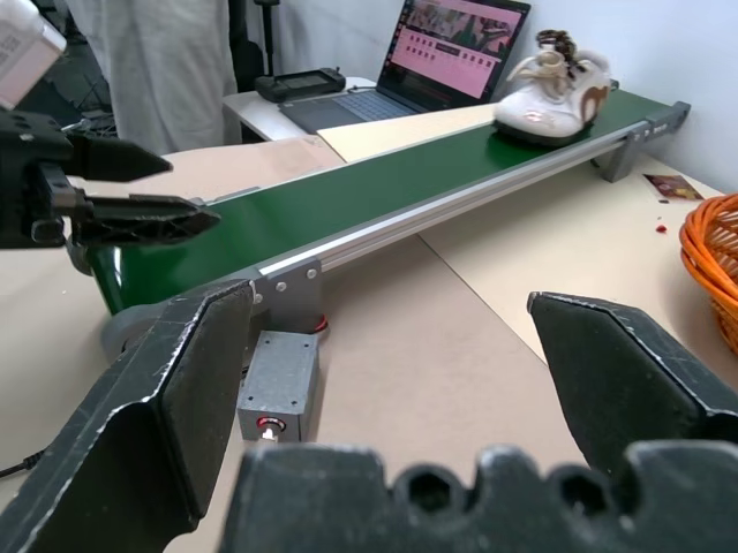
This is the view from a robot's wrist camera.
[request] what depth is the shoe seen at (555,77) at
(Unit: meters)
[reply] It's about 0.436 m away.
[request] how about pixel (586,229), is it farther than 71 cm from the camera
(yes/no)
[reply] No
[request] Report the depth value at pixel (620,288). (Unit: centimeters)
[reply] Pixel (620,288) sits about 38.7 cm away.
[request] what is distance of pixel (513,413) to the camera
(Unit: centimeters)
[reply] 29.0 cm or so.
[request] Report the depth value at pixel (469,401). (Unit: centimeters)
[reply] Around 29.5 cm.
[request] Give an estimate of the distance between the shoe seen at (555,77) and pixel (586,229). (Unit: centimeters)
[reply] The distance is about 15.1 cm.
